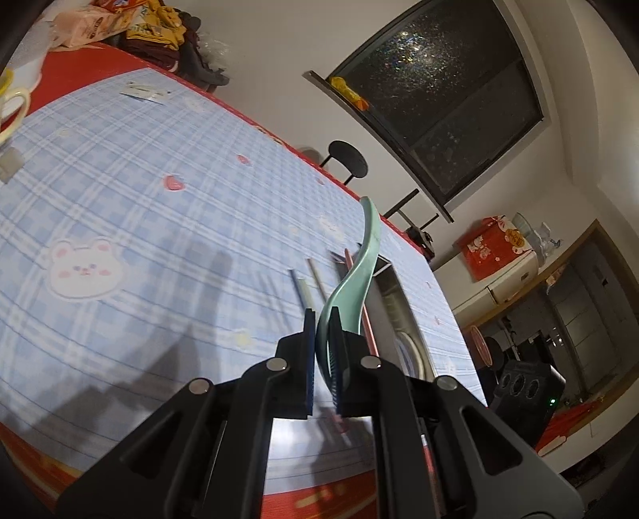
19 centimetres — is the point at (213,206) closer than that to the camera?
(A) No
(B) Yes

A

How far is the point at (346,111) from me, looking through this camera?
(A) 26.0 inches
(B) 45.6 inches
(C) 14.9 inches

B

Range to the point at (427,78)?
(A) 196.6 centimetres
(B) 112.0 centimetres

B

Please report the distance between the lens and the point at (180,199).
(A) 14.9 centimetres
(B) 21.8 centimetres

B

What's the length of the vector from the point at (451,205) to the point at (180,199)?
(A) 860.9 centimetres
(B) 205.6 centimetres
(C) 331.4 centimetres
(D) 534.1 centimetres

B

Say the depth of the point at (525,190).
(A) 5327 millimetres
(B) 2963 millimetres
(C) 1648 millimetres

C

